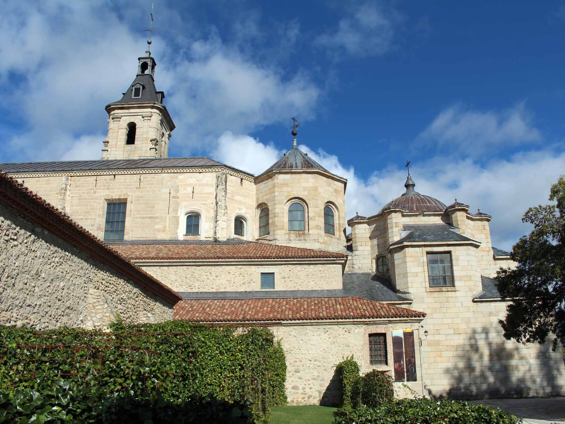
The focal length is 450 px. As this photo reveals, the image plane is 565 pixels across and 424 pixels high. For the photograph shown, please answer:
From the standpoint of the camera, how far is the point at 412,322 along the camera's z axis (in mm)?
17231

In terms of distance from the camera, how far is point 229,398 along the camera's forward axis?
37.2 ft

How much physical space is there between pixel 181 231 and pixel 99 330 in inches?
566

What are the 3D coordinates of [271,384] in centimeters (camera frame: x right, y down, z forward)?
(-36, 579, 1527)

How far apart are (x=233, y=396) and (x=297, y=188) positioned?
48.5 feet

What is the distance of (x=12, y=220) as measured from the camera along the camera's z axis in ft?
31.1

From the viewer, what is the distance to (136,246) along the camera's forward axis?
73.8 feet

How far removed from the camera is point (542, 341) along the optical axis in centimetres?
1628

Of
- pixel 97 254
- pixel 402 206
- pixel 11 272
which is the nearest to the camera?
pixel 11 272

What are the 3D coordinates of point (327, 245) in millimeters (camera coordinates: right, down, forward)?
(2386, 1797, 24050)

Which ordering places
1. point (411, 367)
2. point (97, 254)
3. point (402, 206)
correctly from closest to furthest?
point (97, 254) < point (411, 367) < point (402, 206)

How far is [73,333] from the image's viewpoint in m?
8.60

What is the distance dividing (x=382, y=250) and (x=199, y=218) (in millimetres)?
10298

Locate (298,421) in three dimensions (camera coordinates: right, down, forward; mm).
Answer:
(453, 5891, 12751)

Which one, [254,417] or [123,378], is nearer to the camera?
[254,417]

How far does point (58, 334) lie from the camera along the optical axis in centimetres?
851

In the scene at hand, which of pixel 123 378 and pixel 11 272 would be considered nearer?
pixel 123 378

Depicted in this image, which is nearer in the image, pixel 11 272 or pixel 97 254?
pixel 11 272

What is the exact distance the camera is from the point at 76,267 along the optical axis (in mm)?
11600

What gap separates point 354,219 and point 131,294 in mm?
15209

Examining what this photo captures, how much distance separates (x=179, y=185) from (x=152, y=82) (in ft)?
51.4

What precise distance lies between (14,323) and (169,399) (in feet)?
14.2

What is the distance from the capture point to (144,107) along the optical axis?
34.2m
